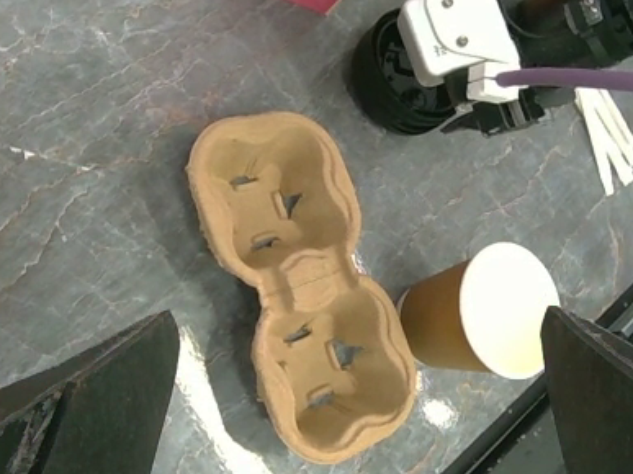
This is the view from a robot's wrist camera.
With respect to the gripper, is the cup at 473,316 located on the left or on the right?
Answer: Right.
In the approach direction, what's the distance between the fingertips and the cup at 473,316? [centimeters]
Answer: ~13.6 centimeters.
